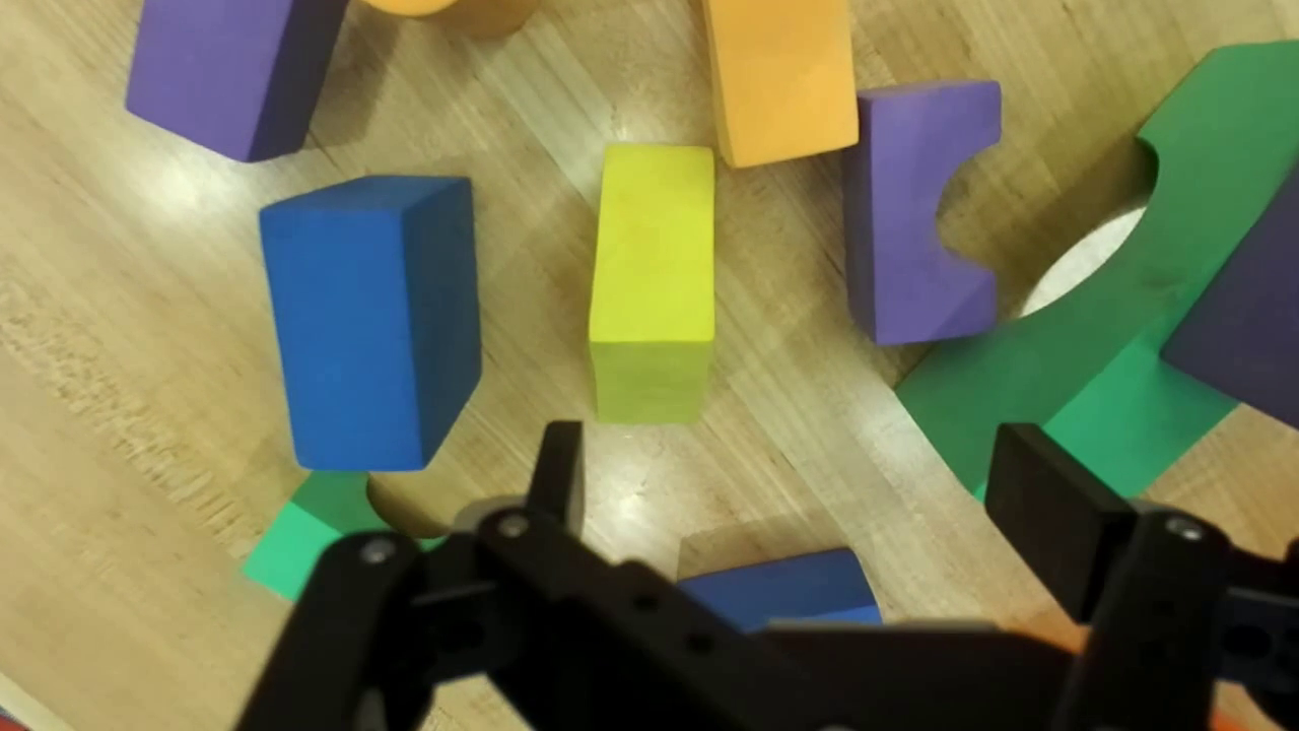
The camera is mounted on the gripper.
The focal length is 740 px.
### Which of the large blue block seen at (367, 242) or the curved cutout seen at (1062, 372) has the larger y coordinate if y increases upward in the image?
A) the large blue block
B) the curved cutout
A) the large blue block

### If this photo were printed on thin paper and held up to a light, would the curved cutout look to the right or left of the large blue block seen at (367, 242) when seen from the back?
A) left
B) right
A) left

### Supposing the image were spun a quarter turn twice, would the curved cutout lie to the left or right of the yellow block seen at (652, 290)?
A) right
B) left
B) left

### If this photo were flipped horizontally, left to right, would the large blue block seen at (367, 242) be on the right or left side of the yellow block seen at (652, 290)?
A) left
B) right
B) right

